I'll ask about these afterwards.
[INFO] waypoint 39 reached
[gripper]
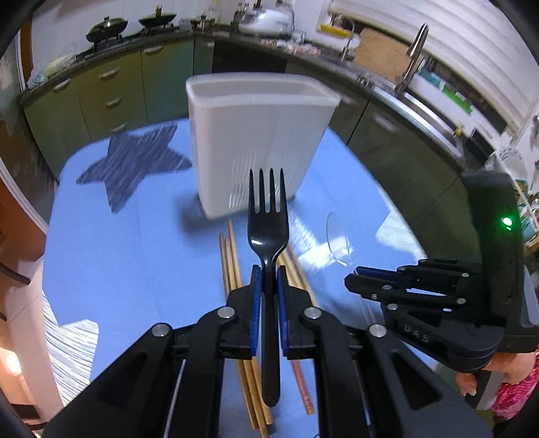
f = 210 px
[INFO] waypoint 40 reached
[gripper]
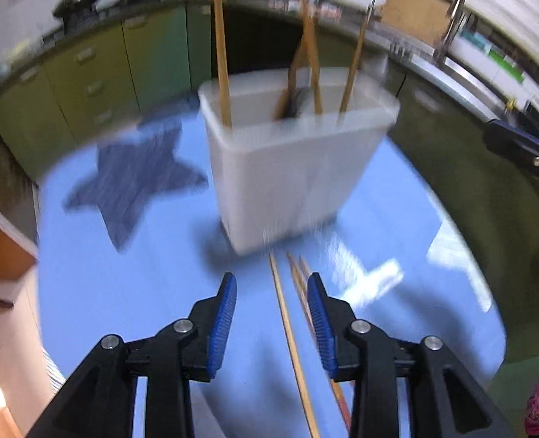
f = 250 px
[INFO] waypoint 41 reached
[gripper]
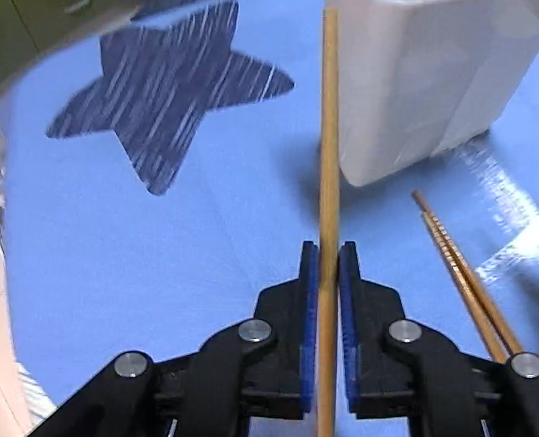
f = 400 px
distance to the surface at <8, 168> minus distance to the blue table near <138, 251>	4 cm
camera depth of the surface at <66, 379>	23 cm
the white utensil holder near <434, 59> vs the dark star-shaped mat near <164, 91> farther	the dark star-shaped mat
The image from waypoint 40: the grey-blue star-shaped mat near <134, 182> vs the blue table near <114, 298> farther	the grey-blue star-shaped mat
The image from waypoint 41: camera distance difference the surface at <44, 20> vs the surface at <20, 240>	93 cm
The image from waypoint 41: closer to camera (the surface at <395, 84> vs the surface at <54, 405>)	the surface at <395, 84>
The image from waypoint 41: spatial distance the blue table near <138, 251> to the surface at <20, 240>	11 cm
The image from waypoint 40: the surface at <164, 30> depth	103 cm
